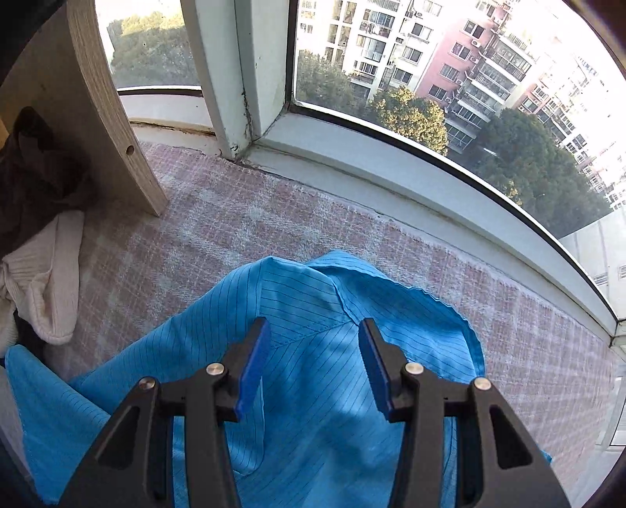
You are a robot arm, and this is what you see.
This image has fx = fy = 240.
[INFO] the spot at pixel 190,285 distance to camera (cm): 14.5
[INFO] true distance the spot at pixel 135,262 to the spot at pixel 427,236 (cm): 22.5
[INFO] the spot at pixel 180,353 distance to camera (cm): 11.2
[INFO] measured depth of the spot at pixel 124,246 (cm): 14.7
